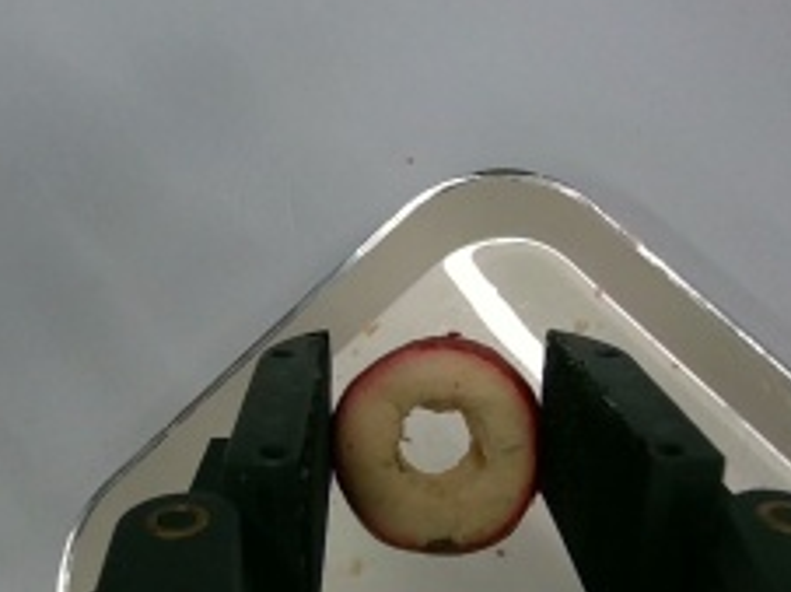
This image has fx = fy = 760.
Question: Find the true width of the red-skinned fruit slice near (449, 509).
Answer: ~0.022 meters

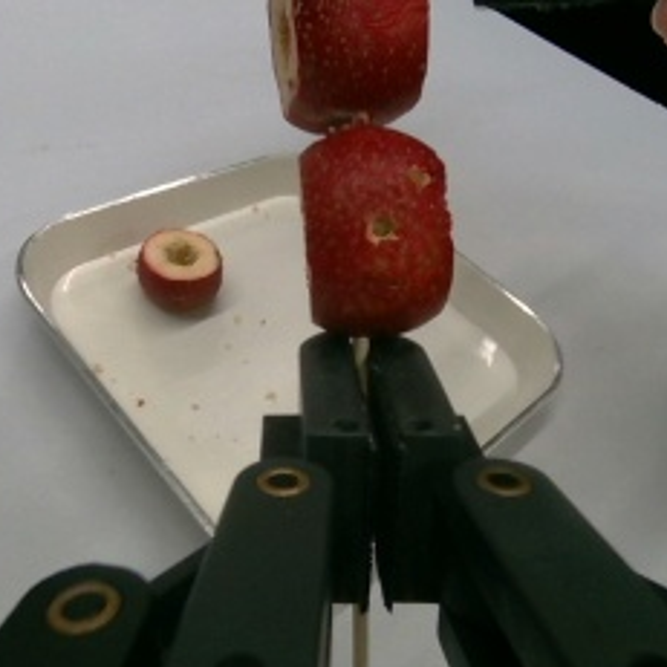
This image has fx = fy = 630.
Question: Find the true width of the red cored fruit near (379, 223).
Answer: ~0.020 meters

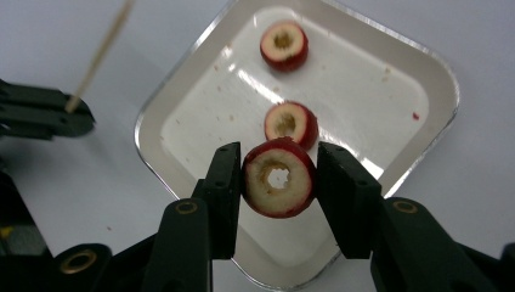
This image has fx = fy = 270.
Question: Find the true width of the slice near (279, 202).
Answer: ~0.022 meters

